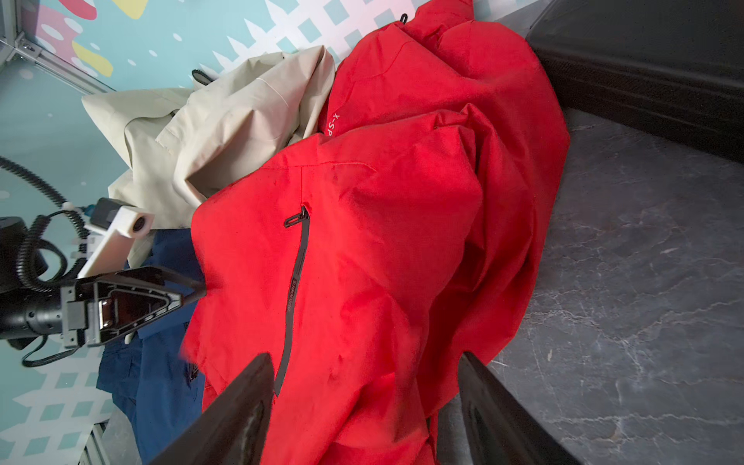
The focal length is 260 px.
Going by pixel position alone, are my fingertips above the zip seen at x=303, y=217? No.
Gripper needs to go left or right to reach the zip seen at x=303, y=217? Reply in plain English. My answer: left.
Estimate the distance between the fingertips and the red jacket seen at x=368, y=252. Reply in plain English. About 0.058 metres.
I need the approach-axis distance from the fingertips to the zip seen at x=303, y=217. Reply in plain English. Roughly 0.170 metres.
